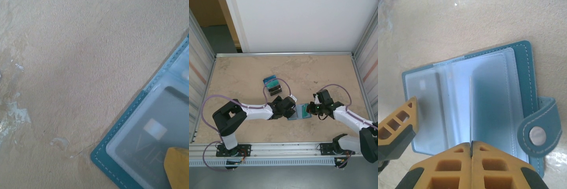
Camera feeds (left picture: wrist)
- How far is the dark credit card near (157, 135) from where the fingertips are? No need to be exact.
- About 5 centimeters.
